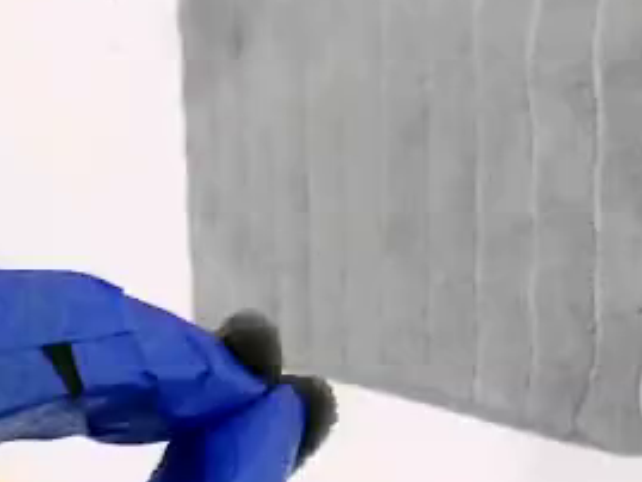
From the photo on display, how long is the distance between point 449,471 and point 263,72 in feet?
0.461

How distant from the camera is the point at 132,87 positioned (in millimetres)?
423

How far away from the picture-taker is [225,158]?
37.1 cm

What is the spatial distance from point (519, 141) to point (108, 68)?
0.711ft

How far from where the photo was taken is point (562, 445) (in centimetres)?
27.0

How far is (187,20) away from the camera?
385 mm

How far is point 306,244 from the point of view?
13.38 inches

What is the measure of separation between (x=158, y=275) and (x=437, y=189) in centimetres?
15.8

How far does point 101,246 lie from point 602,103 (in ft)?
0.852

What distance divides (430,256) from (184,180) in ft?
0.430

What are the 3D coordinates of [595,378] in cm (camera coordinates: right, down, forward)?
(6.7, 3.4, 26.0)

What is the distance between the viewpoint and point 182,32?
1.274 feet

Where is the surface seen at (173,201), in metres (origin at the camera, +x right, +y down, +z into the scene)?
(-0.055, -0.015, 0.406)

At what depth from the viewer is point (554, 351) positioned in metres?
0.268

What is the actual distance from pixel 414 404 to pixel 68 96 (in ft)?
0.775

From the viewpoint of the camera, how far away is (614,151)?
25.0 cm

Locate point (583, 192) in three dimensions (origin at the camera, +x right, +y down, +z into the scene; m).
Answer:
(0.063, -0.012, 0.258)

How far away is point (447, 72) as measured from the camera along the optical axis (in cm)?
28.7
